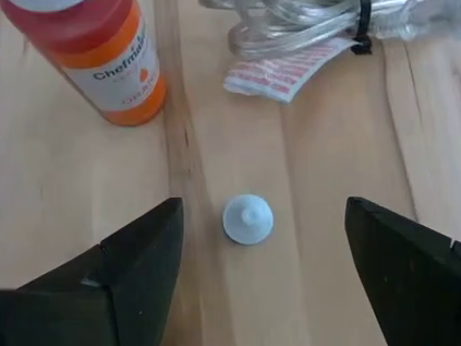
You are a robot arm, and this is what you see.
Q1. on the wrist cam picture how far up or down is the orange-filled bottle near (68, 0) from where the fingers aim
Report lengths in cm.
A1. 6.1 up

Q2. Does reaching the orange-filled bottle mean moving the hand left or right?
A2. left

Q3. What distance separates the orange-filled bottle from the camera (cm)? Leave out the unit.
A3. 8.4

